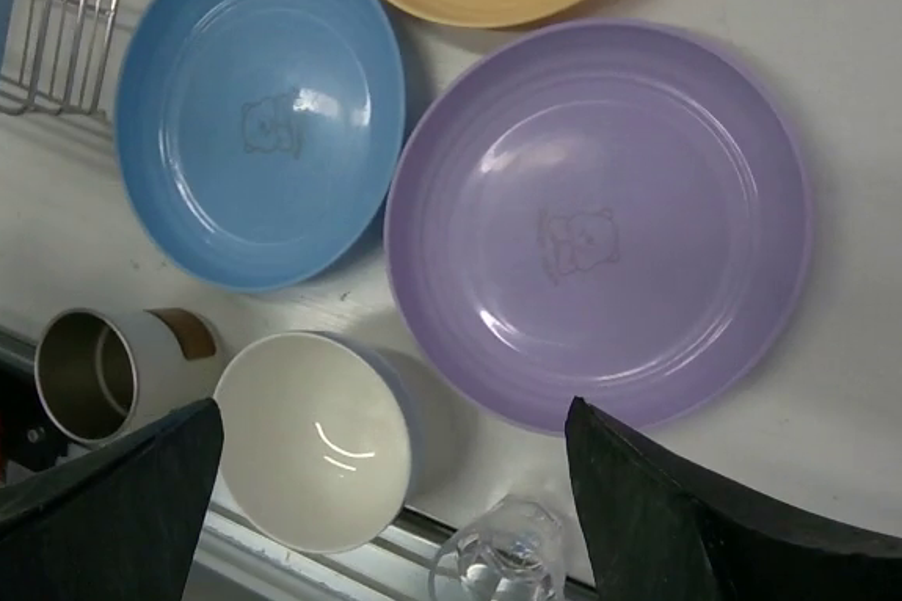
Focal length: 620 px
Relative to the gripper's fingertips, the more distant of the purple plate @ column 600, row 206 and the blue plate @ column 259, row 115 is the blue plate.
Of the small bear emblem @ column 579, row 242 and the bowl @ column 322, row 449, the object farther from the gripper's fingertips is the bowl.
